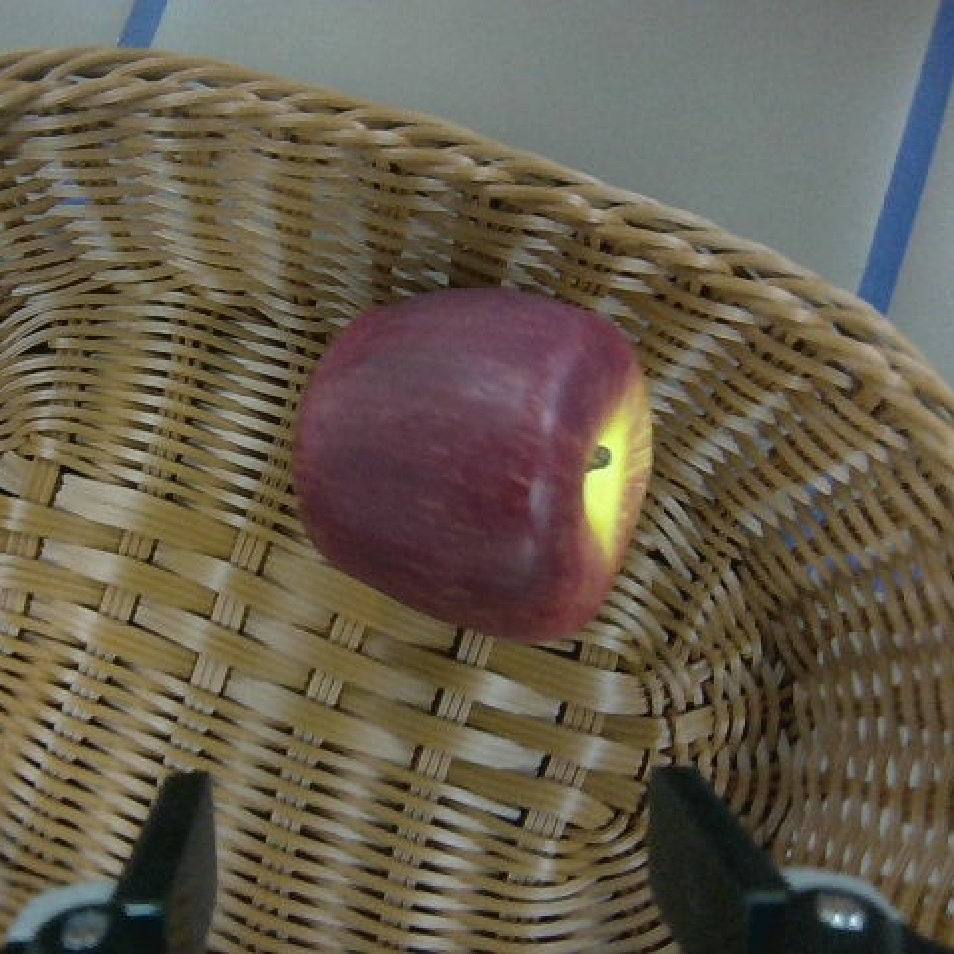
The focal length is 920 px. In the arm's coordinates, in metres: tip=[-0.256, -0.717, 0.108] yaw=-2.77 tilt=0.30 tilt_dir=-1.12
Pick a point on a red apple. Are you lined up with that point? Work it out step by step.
Red apple: pixel (472, 442)
Going straight down, the gripper lands at: (415, 755)
Error right in the picture: about 0.013 m
Error up in the picture: about 0.069 m
Picture right, in the arm's axes = (cos(yaw), sin(yaw)) = (cos(-2.77), sin(-2.77)) = (-0.932, -0.363)
Picture up, in the arm's axes = (-sin(yaw), cos(yaw)) = (0.363, -0.932)
Move = error right * picture right + error up * picture up = 0.013 * (-0.932, -0.363) + 0.069 * (0.363, -0.932) = (0.013, -0.069) m
Target = tip + move = (-0.256, -0.717) + (0.013, -0.069) = (-0.243, -0.786) m
Distance to move = sqrt(0.013^2 + (-0.069)^2) = 0.070 m
Lined up (within 0.02 m)? 0.070 >= 0.02, so no
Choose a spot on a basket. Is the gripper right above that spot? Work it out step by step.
Basket: pixel (34, 289)
Going straight down, the gripper lands at: (415, 755)
Error right in the picture: about -0.103 m
Error up in the picture: about 0.130 m
Picture right, in the arm's axes = (cos(yaw), sin(yaw)) = (cos(-2.77), sin(-2.77)) = (-0.932, -0.363)
Picture up, in the arm's axes = (-sin(yaw), cos(yaw)) = (0.363, -0.932)
Move = error right * picture right + error up * picture up = -0.103 * (-0.932, -0.363) + 0.130 * (0.363, -0.932) = (0.143, -0.084) m
Target = tip + move = (-0.256, -0.717) + (0.143, -0.084) = (-0.113, -0.801) m
Distance to move = sqrt(0.143^2 + (-0.084)^2) = 0.166 m
Lined up (within 0.02 m)? 0.166 >= 0.02, so no
